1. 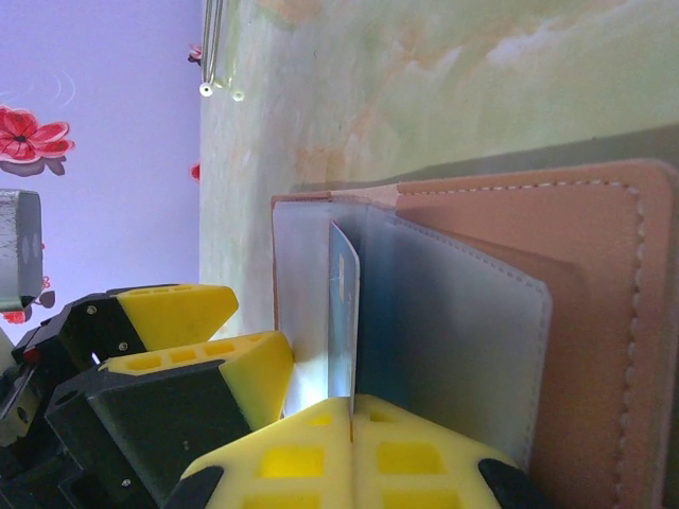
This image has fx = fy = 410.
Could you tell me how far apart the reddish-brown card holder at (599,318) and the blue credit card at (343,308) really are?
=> 0.070 metres
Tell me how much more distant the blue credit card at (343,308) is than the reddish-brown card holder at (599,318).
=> 0.059 metres
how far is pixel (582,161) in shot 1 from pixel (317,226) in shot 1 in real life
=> 0.086 metres
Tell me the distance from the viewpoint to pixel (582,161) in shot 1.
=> 0.063 metres
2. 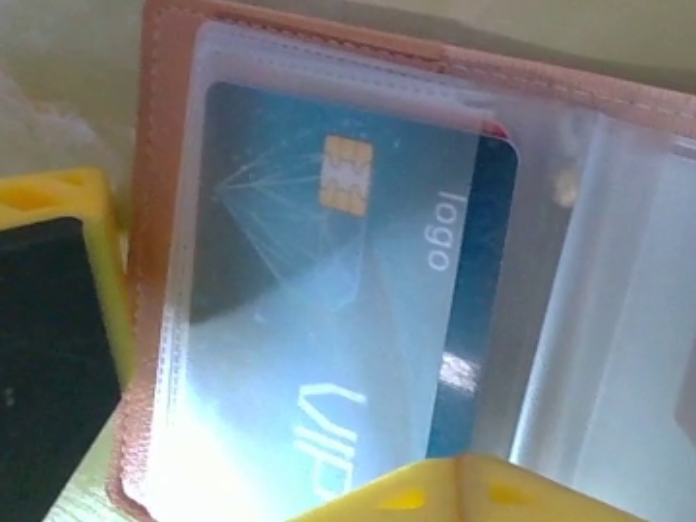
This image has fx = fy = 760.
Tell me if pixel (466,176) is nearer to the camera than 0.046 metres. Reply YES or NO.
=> NO
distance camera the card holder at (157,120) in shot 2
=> 0.145 metres
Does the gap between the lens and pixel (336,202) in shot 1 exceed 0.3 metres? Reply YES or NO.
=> NO
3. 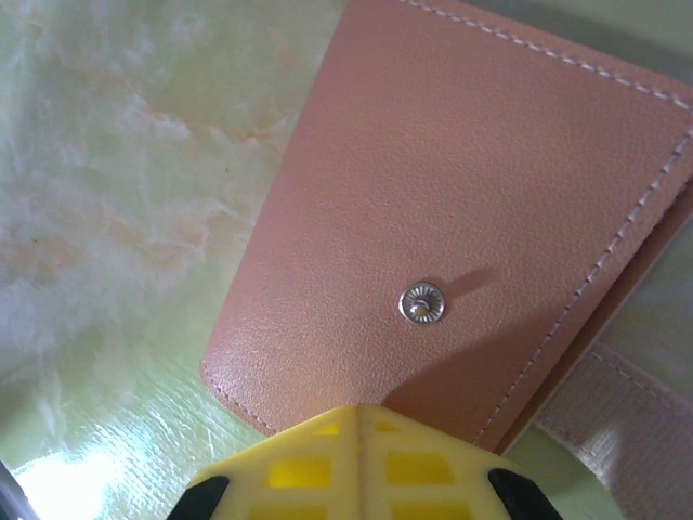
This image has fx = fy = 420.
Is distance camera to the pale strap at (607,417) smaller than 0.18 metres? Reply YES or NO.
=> YES
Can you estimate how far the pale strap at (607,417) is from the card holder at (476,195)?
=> 0.049 metres
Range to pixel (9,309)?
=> 0.203 metres
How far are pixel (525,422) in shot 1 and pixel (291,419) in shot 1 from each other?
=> 0.043 metres
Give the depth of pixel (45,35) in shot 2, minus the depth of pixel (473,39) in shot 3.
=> 0.081 metres
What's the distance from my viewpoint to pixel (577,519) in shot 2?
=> 0.073 metres
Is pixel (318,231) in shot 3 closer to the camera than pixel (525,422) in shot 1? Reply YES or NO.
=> NO
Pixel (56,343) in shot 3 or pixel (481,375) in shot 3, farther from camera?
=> pixel (56,343) in shot 3
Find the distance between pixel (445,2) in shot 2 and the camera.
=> 0.110 metres
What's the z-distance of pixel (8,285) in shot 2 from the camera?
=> 0.109 metres
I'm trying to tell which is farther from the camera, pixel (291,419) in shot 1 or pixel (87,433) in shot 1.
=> pixel (87,433) in shot 1
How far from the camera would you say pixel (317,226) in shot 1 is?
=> 0.136 metres
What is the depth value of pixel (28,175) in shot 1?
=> 0.540 metres
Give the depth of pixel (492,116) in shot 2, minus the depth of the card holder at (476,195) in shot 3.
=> 0.025 metres
